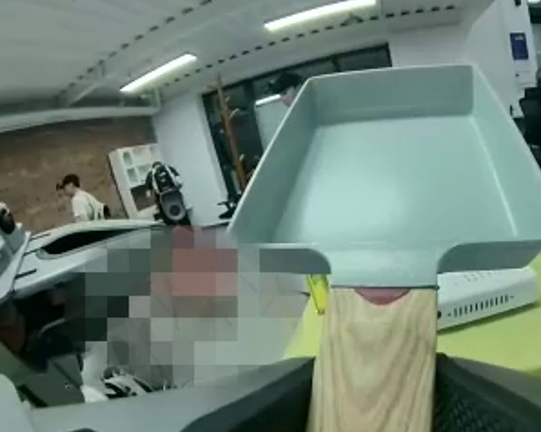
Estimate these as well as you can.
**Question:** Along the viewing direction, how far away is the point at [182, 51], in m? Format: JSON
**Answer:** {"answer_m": 3.8}

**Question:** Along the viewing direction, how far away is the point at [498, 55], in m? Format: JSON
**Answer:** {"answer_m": 2.9}

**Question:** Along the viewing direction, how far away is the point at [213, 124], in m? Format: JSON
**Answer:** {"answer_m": 5.5}

